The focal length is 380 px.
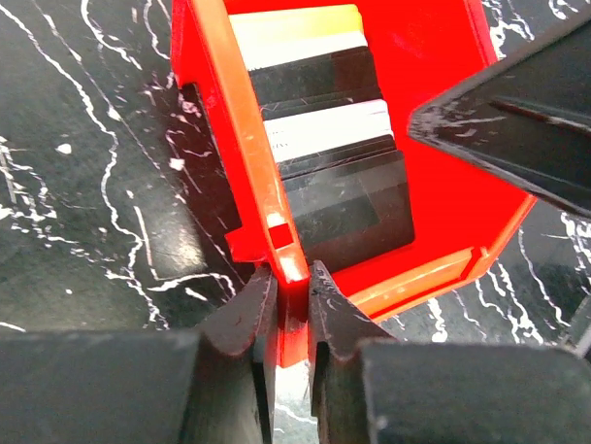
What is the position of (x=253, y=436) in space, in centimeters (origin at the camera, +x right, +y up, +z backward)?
(-1.0, -4.9, -8.7)

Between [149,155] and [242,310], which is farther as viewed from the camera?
[149,155]

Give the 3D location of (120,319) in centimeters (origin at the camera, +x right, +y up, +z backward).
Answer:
(-8.0, -4.4, -17.2)

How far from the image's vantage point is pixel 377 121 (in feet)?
0.655

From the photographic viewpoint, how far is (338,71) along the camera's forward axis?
195 millimetres

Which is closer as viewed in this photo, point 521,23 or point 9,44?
point 9,44

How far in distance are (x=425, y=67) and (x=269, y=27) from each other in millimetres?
79

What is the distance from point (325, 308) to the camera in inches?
3.81

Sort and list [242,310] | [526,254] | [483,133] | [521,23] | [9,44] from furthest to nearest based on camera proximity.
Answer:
[521,23], [526,254], [9,44], [483,133], [242,310]

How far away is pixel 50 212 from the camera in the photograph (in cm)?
16.5

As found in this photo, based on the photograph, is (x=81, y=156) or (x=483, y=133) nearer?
(x=483, y=133)

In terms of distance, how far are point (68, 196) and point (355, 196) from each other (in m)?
0.135

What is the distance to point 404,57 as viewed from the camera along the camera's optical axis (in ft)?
0.625

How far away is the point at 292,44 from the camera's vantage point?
0.188 metres

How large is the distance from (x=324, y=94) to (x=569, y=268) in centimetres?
24.5

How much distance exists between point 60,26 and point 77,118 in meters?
0.043

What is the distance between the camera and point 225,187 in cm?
19.5

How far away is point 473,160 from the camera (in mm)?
146

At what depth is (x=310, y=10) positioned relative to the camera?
0.192 metres

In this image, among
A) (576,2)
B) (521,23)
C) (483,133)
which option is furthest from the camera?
(576,2)

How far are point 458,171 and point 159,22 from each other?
0.550ft

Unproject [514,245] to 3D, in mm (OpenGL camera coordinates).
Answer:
(159, -17, -271)

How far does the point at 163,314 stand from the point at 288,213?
97 mm
